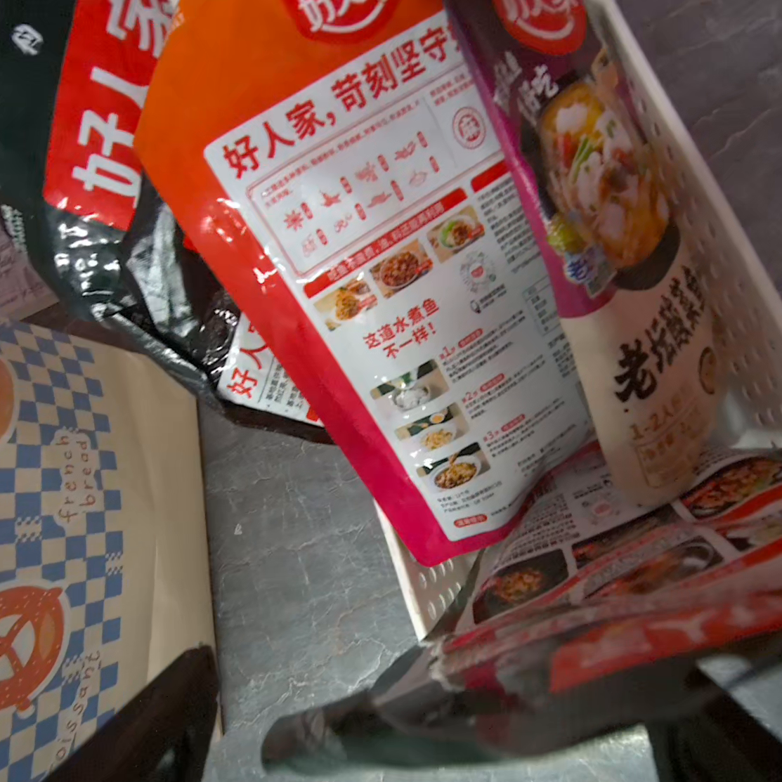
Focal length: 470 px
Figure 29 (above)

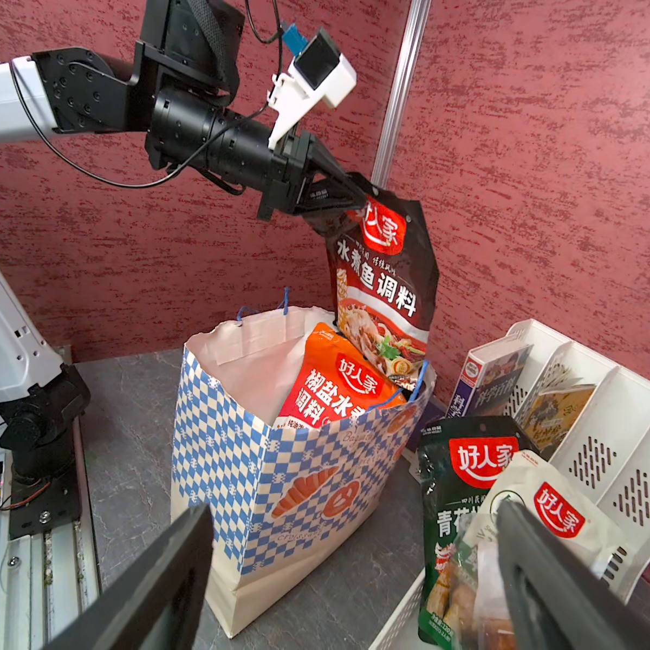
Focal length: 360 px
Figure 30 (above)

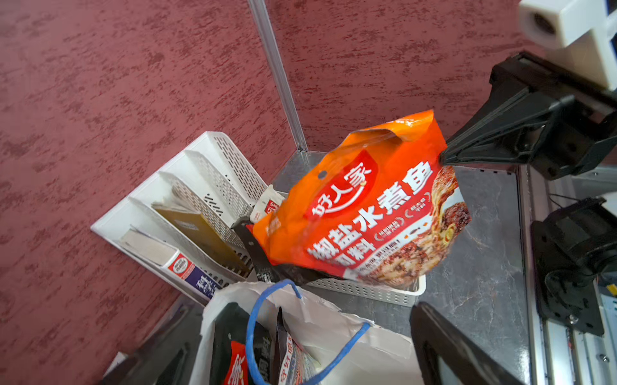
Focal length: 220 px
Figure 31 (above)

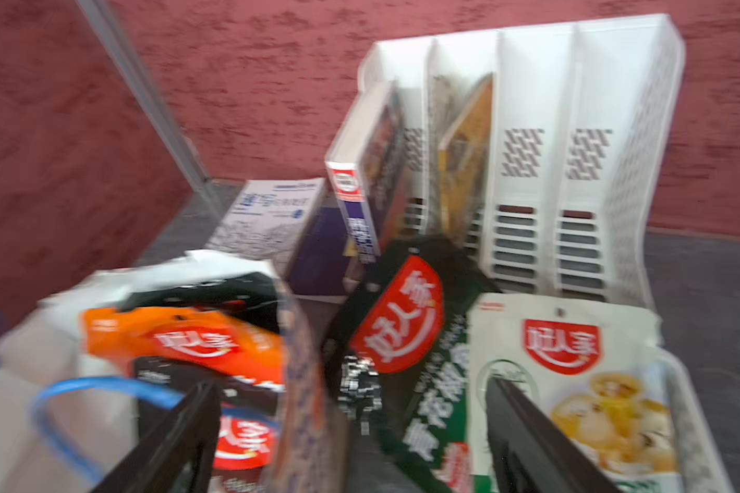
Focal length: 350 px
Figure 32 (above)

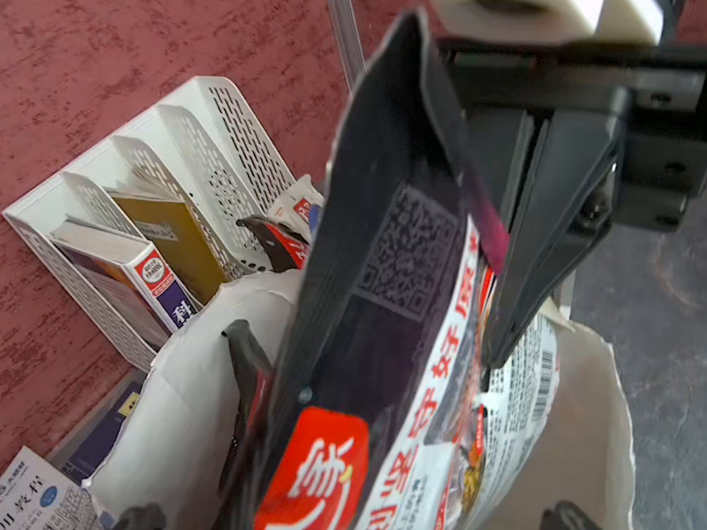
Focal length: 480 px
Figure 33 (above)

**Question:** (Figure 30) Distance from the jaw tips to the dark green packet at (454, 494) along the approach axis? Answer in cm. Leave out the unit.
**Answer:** 25.0

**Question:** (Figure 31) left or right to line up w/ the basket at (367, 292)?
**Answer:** right

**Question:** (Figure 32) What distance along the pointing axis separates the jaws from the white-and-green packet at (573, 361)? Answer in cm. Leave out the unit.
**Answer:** 15.9

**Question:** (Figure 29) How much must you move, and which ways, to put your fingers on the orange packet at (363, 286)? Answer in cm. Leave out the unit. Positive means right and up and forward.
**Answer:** (-2.6, 4.2, 13.3)

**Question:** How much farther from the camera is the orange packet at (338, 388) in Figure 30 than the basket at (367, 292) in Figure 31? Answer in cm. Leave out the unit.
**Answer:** 11.0

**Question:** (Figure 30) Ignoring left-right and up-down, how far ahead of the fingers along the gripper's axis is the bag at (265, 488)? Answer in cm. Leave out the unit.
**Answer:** 16.4

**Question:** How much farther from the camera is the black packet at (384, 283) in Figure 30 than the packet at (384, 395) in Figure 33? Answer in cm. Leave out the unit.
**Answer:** 33.2

